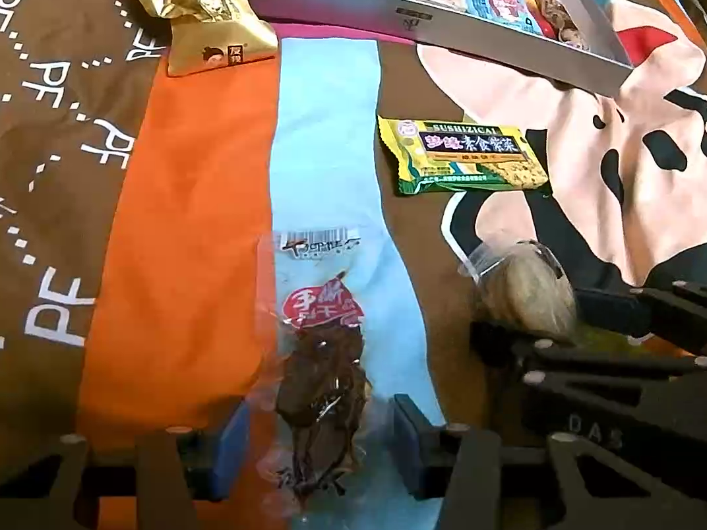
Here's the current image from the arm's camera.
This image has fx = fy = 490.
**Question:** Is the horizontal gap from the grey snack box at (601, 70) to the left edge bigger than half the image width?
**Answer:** yes

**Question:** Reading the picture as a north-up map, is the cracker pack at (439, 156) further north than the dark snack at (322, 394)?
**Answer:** yes

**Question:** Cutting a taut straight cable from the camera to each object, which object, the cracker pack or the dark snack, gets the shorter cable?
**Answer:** the dark snack

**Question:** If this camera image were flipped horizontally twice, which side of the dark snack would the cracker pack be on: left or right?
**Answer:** right

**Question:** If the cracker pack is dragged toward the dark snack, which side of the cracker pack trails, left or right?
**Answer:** right

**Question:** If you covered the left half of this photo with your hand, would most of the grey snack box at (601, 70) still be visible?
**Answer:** yes

